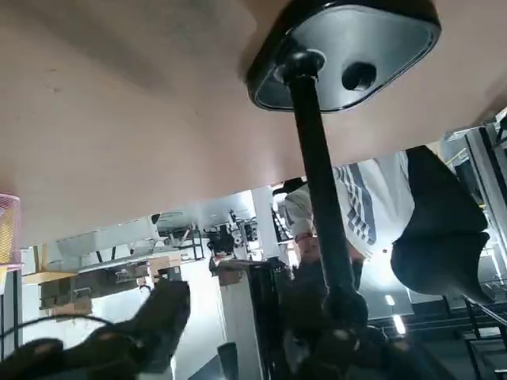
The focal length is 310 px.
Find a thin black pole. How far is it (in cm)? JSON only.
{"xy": [337, 268], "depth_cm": 19.3}
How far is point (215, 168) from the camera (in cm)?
47.0
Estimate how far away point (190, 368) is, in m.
4.740
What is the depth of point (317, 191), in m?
0.207
